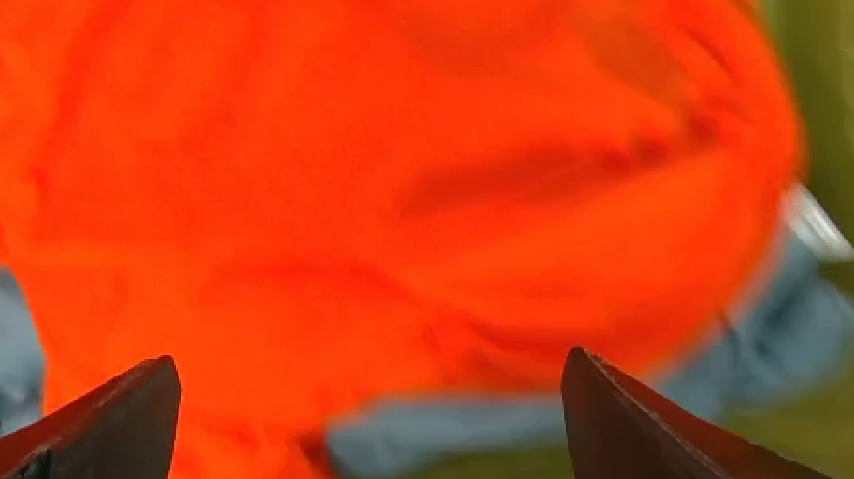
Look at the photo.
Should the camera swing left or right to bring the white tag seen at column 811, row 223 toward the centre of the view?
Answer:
Right
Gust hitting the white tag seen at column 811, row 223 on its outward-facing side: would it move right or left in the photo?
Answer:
Left
